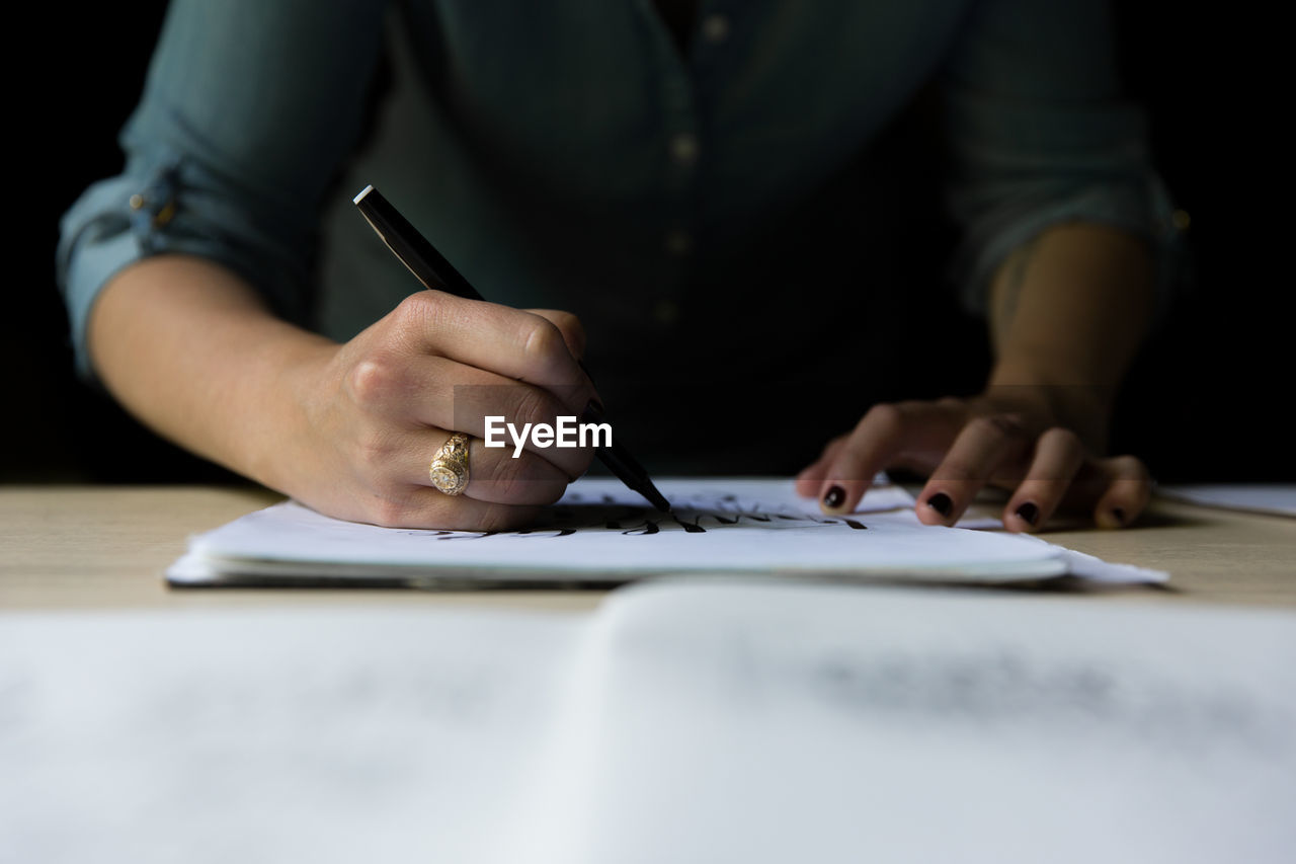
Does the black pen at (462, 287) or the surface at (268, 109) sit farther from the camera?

surface at (268, 109)

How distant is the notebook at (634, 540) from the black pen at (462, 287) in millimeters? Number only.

102

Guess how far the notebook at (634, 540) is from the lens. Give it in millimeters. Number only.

330

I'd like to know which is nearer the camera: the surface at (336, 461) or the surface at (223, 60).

surface at (336, 461)

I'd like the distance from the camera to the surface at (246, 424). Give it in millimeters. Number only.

402

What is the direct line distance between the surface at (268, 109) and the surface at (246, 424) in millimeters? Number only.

173

